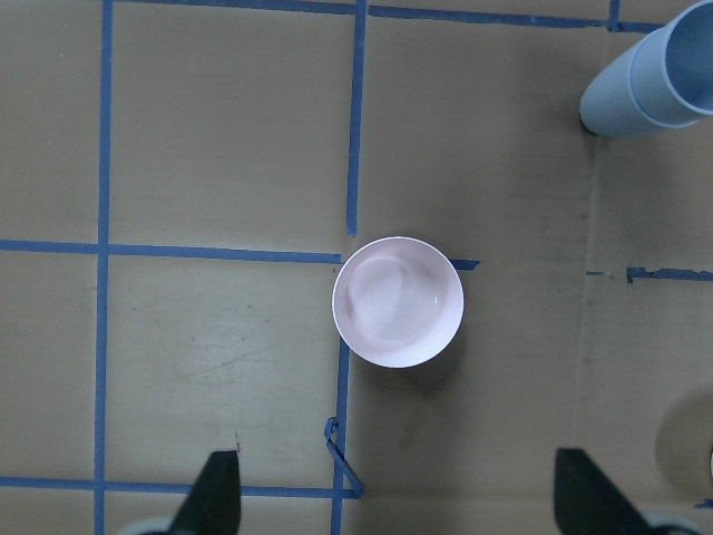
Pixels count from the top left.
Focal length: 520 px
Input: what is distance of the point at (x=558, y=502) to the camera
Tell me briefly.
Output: The scene depth at the point at (x=558, y=502) is 5.6 in.
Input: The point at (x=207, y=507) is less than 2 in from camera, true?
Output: no
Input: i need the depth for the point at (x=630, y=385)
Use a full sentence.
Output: The z-distance from the camera to the point at (x=630, y=385) is 20.6 in.
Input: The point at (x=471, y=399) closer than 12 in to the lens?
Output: no
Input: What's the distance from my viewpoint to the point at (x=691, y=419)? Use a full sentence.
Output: As far as I can tell, the point at (x=691, y=419) is 20.8 in from the camera.
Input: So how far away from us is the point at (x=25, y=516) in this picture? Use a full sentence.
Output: The camera is separated from the point at (x=25, y=516) by 20.4 in.
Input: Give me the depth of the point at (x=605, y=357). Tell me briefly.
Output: The scene depth at the point at (x=605, y=357) is 20.5 in.
